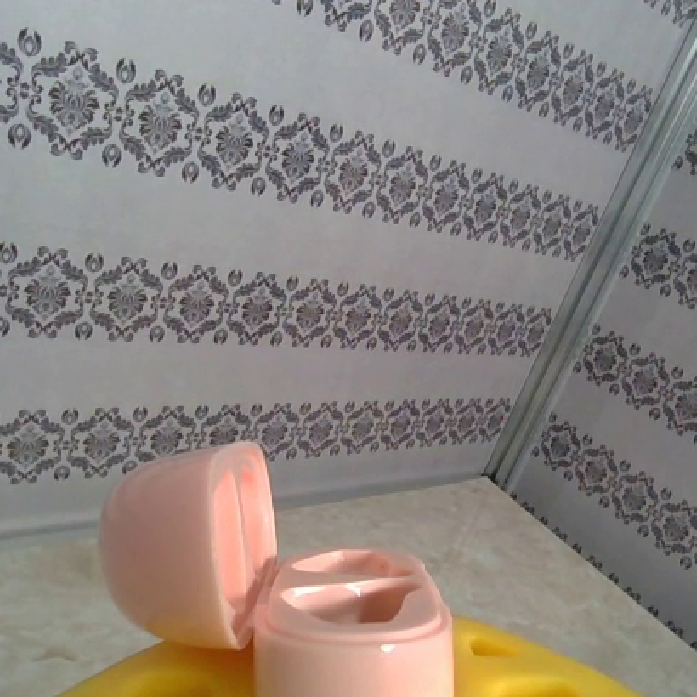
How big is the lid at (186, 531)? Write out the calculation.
True size ≈ 2.0 cm
Edge pixels: (178, 456), (199, 645)
Apparent size = √((199 - 178)² + (645 - 456)²) = 190 px
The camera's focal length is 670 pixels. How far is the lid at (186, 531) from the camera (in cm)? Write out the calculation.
Depth = focal length · true size / apparent size = 670 · 2.0 / 190 = 7.1 cm
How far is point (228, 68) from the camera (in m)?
0.479
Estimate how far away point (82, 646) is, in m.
0.473
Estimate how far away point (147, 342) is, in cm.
55.5
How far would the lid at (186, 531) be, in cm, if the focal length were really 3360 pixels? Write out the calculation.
Depth = focal length · true size / apparent size = 3360 · 2.0 / 190 = 35.4 cm
